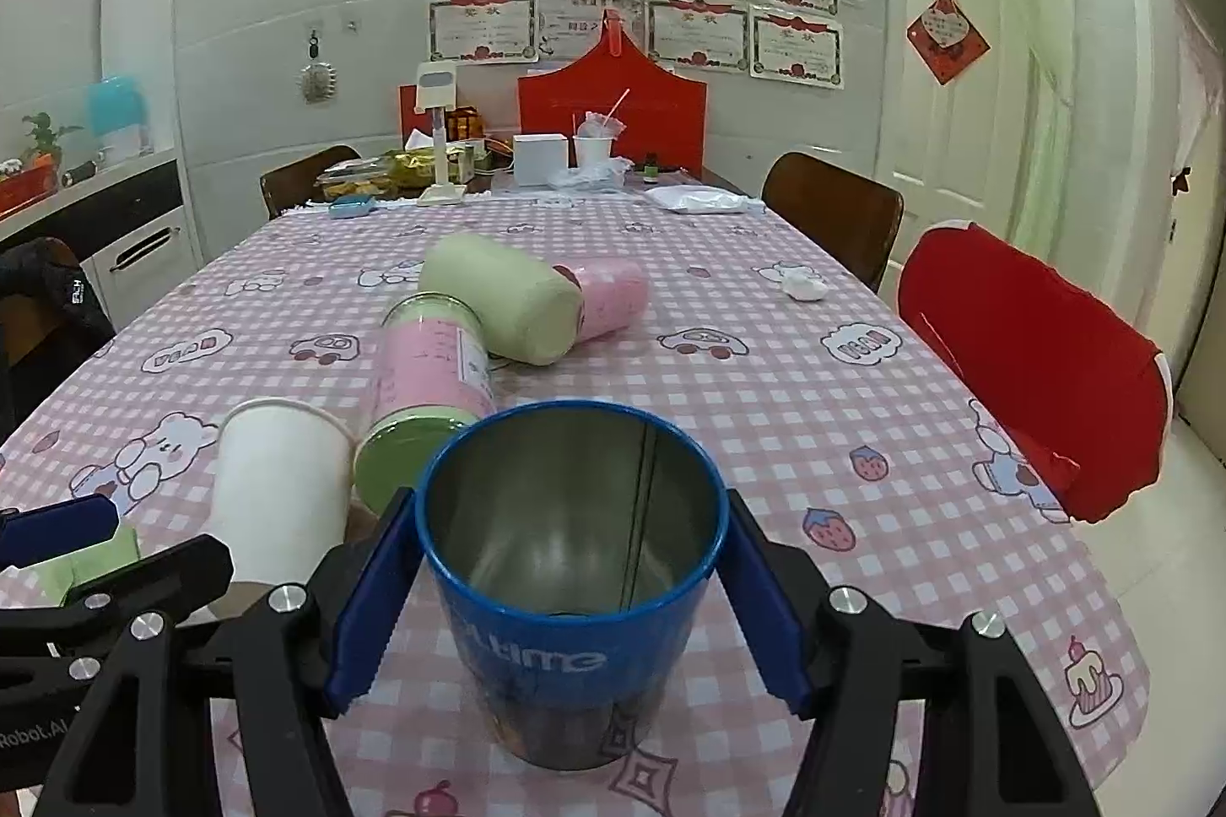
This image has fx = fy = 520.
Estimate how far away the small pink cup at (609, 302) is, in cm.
37.8
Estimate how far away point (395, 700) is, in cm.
16.0
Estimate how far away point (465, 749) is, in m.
0.14
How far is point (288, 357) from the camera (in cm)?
37.8
